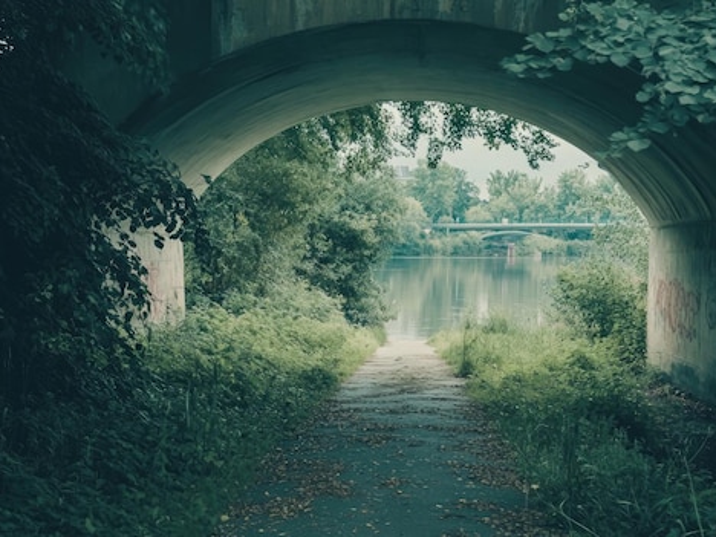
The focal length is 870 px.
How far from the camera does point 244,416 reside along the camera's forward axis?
9.06m

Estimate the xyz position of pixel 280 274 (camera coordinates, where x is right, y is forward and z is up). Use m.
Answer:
(-1.77, 20.06, -0.14)

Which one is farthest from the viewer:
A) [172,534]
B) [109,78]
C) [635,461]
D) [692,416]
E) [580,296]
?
[580,296]

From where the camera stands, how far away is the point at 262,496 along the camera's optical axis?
6.84 m

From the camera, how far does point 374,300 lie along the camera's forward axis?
27498 mm

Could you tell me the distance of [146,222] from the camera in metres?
6.52

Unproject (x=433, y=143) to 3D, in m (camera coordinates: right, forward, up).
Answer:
(1.41, 16.15, 2.34)

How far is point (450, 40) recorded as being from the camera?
356 inches

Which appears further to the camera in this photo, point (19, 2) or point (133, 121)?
point (133, 121)

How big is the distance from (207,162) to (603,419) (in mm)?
7279

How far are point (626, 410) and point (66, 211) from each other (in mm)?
6220

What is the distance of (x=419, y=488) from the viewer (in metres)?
7.09

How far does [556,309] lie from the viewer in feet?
66.1

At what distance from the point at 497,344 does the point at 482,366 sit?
215 cm

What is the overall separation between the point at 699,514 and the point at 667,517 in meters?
0.21

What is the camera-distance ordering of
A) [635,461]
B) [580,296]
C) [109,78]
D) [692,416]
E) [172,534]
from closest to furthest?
1. [172,534]
2. [635,461]
3. [109,78]
4. [692,416]
5. [580,296]

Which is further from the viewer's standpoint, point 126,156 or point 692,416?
point 692,416

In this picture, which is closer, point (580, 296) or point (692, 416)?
point (692, 416)

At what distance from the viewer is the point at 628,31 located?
5.85 metres

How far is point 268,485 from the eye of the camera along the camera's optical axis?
7.16 m

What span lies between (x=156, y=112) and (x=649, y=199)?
26.4ft

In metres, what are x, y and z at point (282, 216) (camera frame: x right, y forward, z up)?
(-1.67, 19.39, 1.15)

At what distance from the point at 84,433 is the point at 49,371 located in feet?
2.20
